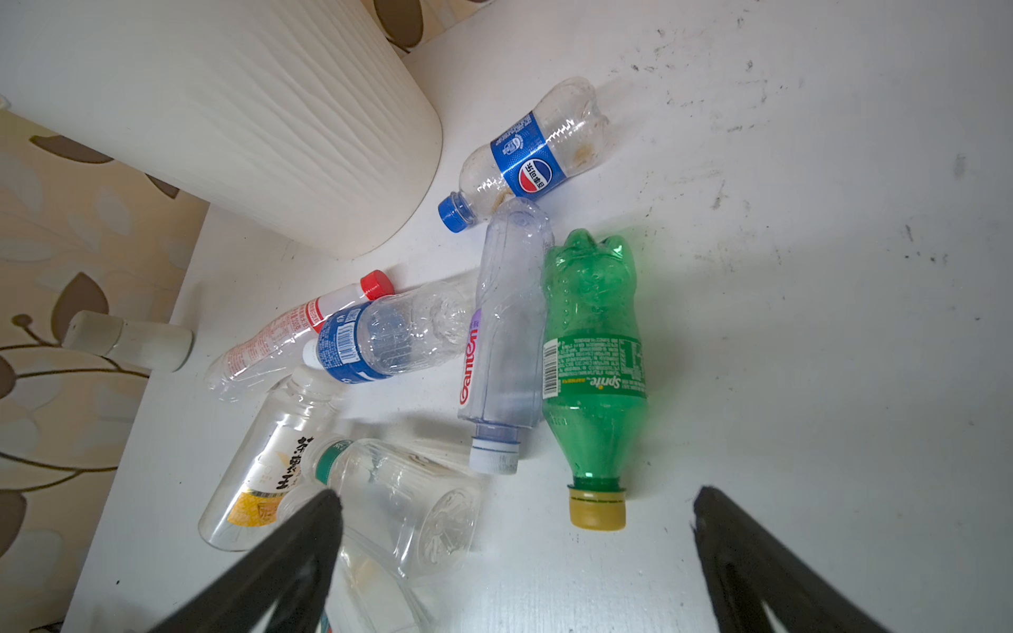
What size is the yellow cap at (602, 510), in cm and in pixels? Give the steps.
True span ≈ 2.8 cm
Edges: (570, 508), (625, 512)
Span in the image = √((625 - 570)² + (512 - 508)²) = 55 px
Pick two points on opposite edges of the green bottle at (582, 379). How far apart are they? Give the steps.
True span ≈ 5.5 cm
Edges: (543, 379), (643, 379)
Span in the image = 643 - 543 = 100 px
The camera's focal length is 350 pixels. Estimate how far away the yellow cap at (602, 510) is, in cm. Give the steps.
Distance = focal length · true span / span in the image = 350 · 2.8 / 55 = 17.8 cm
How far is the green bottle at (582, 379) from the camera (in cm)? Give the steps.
Distance = focal length · true span / span in the image = 350 · 5.5 / 100 = 19.2 cm
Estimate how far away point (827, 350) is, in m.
0.195
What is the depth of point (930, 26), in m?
0.223
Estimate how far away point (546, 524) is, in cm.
23.1
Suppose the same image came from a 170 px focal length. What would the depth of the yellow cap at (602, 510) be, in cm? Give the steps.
Distance = focal length · true span / span in the image = 170 · 2.8 / 55 = 8.7 cm
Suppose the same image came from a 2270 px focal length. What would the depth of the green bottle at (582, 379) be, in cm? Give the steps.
Distance = focal length · true span / span in the image = 2270 · 5.5 / 100 = 124.8 cm
